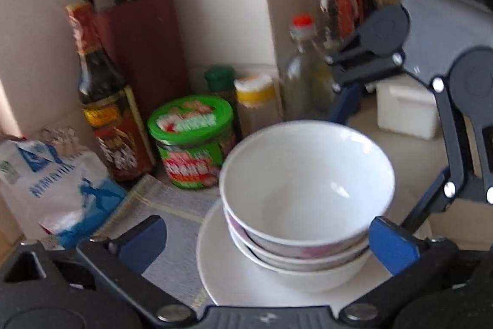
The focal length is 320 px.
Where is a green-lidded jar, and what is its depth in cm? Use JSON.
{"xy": [191, 129], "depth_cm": 35.1}
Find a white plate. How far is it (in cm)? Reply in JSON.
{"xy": [232, 279], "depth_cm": 23.0}
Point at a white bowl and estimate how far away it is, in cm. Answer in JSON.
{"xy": [305, 187], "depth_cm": 23.6}
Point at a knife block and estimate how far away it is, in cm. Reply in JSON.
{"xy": [139, 32], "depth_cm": 36.9}
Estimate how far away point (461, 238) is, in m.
0.255
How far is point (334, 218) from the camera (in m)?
0.217
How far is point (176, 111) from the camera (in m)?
0.391
